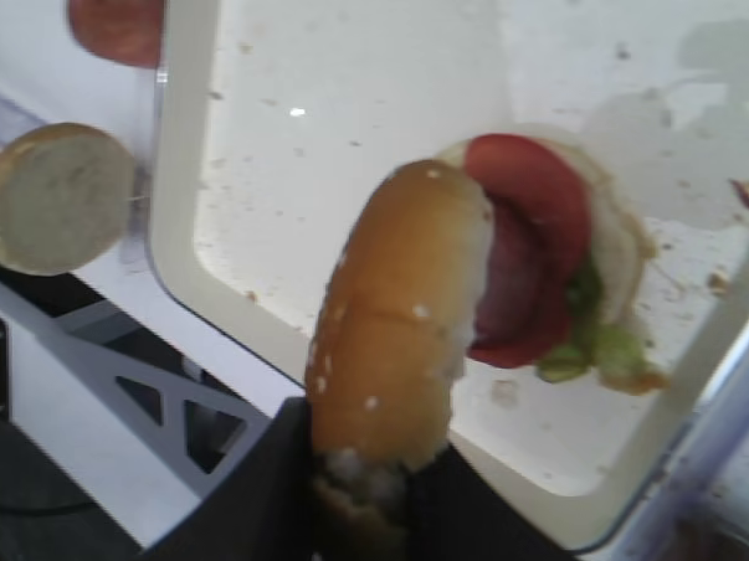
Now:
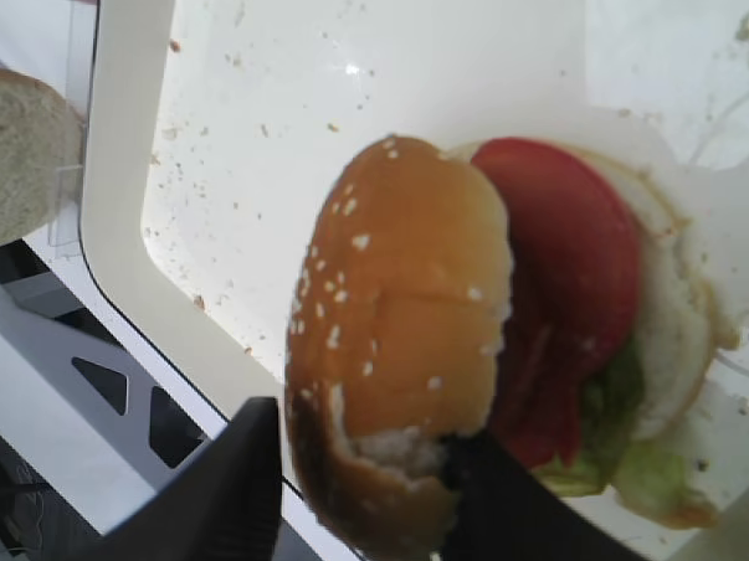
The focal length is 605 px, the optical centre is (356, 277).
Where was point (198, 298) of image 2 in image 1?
[250, 293]
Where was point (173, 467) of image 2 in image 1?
[209, 472]
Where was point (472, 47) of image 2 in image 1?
[456, 75]
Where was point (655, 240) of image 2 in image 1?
[593, 188]
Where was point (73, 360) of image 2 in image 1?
[117, 378]
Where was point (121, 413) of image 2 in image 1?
[160, 425]
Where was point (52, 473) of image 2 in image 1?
[99, 489]
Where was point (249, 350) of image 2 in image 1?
[299, 329]
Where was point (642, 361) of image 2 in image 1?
[598, 270]
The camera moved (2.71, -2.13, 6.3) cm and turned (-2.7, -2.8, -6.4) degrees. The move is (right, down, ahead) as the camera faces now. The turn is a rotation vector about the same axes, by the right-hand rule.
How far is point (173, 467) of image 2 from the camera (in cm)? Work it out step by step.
Same point in image 1: (209, 472)
Lens distortion: small
Without the rotation = (209, 472) rotated by (2.7, 2.8, 6.4) degrees = (223, 424)
Shift in x = 223 − 173 = 50 px
Pixels from centre = 223 − 356 = -133 px
Depth = (focal length × move right − pixels from centre × move ahead) ÷ shift = (605 × 2.71 − (-133) × 6.3) ÷ 50 = (1639.55 − (-837.9)) ÷ 50 = 2477.45 ÷ 50 = 49.5 cm
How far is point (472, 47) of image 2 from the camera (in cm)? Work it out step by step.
Same point in image 1: (456, 75)
Lens distortion: small
Without the rotation = (456, 75) rotated by (2.7, 2.8, 6.4) degrees = (513, 55)
Shift in x = 513 − 472 = 41 px
Pixels from centre = 513 − 356 = 157 px
Depth = (focal length × move right − pixels from centre × move ahead) ÷ shift = (605 × 2.71 − 157 × 6.3) ÷ 41 = (1639.55 − 989.1) ÷ 41 = 650.45 ÷ 41 = 15.9 cm
